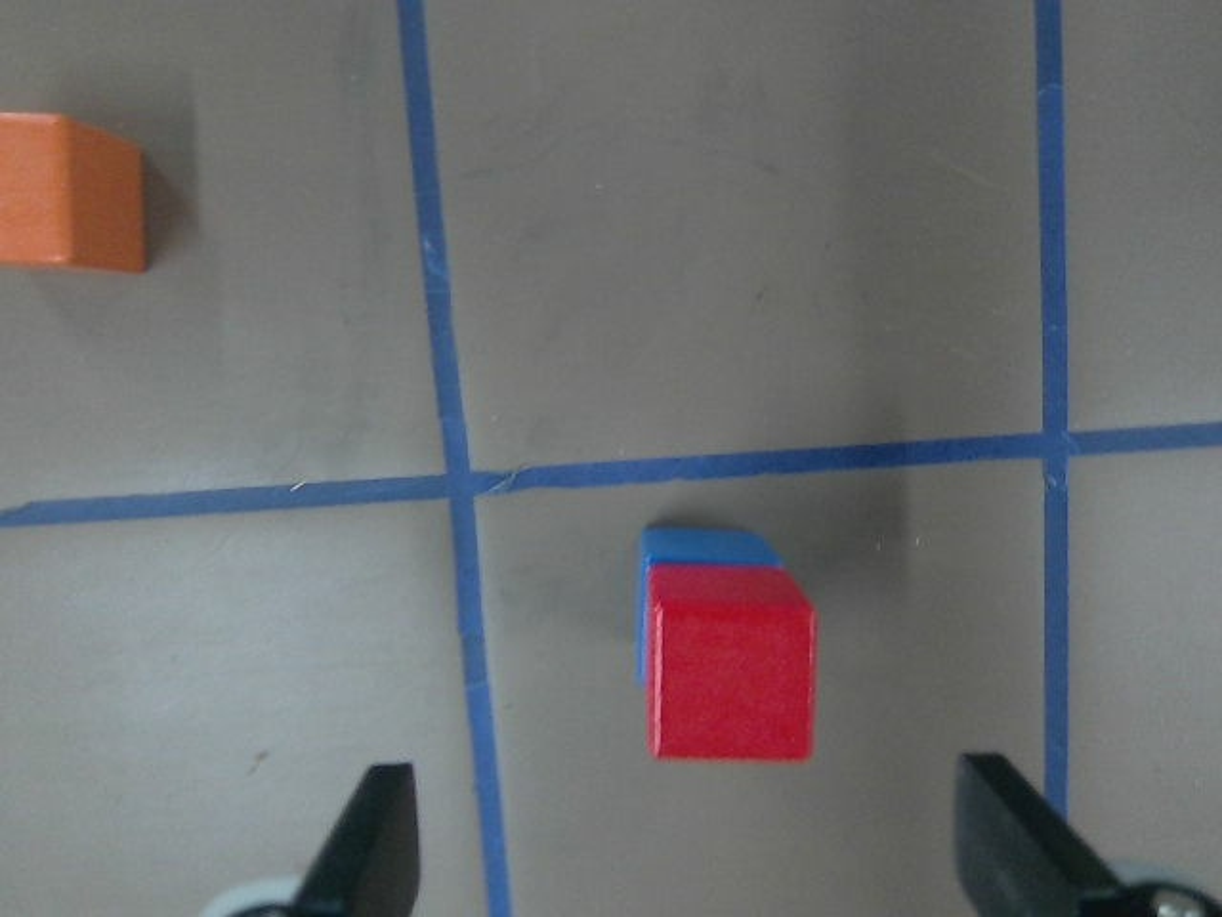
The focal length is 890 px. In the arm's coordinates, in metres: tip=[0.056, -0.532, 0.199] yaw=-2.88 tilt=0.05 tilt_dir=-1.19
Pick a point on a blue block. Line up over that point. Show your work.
Blue block: pixel (663, 545)
Spot straight below the gripper: (658, 633)
Offset right in the picture ≈ 0.004 m
Offset up in the picture ≈ 0.015 m
Picture right, in the arm's axes = (cos(yaw), sin(yaw)) = (cos(-2.88), sin(-2.88)) = (-0.966, -0.259)
Picture up, in the arm's axes = (-sin(yaw), cos(yaw)) = (0.259, -0.966)
Move = offset right × picture right + offset up × picture up = 0.004 × (-0.966, -0.259) + 0.015 × (0.259, -0.966) = (0.000, -0.016) m
Target = tip + move = (0.056, -0.532) + (0.000, -0.016) = (0.056, -0.548) m
Length of the move = √(0.000² + (-0.016)²) = 0.016 m
Lined up to begin with (within 0.02 m)? 0.016 < 0.02, so yes
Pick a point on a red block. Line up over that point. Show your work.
Red block: pixel (732, 644)
Spot straight below the gripper: (658, 633)
Offset right in the picture ≈ 0.022 m
Offset up in the picture ≈ -0.004 m
Picture right, in the arm's axes = (cos(yaw), sin(yaw)) = (cos(-2.88), sin(-2.88)) = (-0.966, -0.259)
Picture up, in the arm's axes = (-sin(yaw), cos(yaw)) = (0.259, -0.966)
Move = offset right × picture right + offset up × picture up = 0.022 × (-0.966, -0.259) + (-0.004) × (0.259, -0.966) = (-0.022, -0.002) m
Target = tip + move = (0.056, -0.532) + (-0.022, -0.002) = (0.034, -0.534) m
Length of the move = √((-0.022)² + (-0.002)²) = 0.022 m
Lined up to begin with (within 0.02 m)? 0.022 ≥ 0.02, so no
